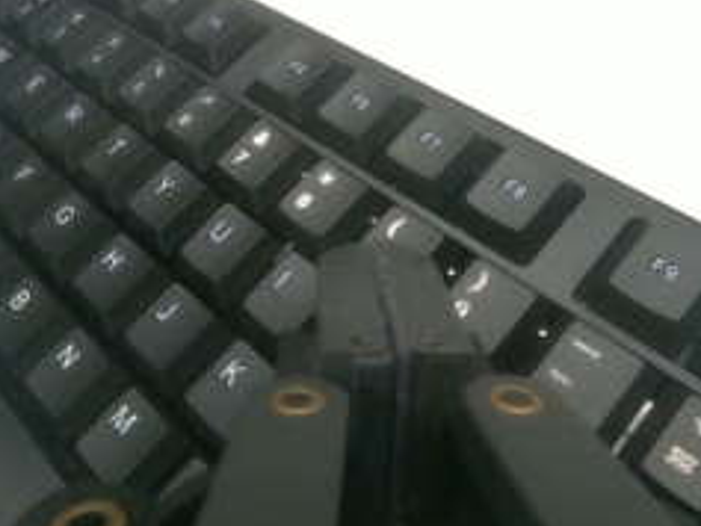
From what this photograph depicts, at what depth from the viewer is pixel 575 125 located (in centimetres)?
15.1

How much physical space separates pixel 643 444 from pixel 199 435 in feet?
0.231

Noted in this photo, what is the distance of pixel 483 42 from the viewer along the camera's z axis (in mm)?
168

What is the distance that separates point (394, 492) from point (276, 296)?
0.156 ft

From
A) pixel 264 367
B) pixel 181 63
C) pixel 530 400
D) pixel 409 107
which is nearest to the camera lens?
pixel 530 400

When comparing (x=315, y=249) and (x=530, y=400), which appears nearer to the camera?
(x=530, y=400)

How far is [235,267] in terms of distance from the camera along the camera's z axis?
0.400 feet

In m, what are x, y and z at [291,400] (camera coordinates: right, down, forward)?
(-0.006, 0.015, 0.070)

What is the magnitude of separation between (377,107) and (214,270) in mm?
47

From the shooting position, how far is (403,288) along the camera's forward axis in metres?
0.087

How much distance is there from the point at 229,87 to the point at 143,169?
0.093 feet

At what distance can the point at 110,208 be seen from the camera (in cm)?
14.0

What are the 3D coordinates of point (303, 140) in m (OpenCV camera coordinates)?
(-0.010, -0.026, 0.137)

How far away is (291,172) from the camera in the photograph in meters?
0.133

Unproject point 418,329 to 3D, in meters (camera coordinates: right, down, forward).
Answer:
(0.008, 0.008, 0.078)

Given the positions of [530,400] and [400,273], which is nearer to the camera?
[530,400]

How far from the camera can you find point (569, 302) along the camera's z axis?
11.0cm

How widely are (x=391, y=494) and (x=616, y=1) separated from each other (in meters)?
0.145

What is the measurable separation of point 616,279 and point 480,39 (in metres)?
0.088

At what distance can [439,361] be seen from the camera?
75mm

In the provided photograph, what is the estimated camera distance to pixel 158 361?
115 mm

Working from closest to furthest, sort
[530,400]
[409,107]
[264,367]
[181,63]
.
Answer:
[530,400], [264,367], [409,107], [181,63]

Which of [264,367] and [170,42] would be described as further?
[170,42]
